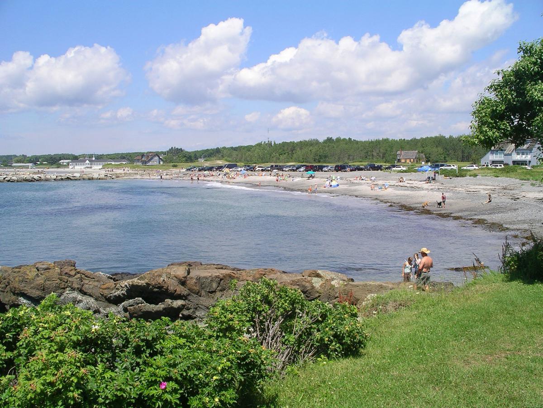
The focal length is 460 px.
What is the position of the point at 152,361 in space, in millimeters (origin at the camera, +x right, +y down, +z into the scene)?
(-1351, 1788, 5270)

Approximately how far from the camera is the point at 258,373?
6160mm

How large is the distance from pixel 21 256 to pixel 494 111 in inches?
1002

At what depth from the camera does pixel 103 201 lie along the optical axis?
212ft

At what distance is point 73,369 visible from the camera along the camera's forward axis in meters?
4.71

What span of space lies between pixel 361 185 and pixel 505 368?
66.5 m

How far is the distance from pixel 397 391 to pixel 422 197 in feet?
155

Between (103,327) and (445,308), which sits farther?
(445,308)

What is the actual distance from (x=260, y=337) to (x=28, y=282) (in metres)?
10.3

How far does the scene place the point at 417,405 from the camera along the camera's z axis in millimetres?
6129

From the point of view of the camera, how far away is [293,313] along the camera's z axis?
8594 mm

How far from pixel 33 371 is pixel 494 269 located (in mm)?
18857

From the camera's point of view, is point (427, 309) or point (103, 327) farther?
point (427, 309)

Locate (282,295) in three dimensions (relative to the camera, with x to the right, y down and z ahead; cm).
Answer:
(21, 169, 859)

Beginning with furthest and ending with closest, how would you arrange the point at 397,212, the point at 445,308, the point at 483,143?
the point at 397,212 > the point at 483,143 > the point at 445,308

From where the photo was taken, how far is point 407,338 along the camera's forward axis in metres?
8.84

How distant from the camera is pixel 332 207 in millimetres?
50188

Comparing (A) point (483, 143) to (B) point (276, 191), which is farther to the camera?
(B) point (276, 191)

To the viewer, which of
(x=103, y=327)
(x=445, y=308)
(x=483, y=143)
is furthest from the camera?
(x=483, y=143)

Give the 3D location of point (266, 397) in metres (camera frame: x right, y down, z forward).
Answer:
(-0.07, 2.78, 6.65)

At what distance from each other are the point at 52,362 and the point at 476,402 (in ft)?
17.1

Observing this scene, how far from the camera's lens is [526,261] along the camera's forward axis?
1280 centimetres

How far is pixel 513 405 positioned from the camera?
19.4 feet
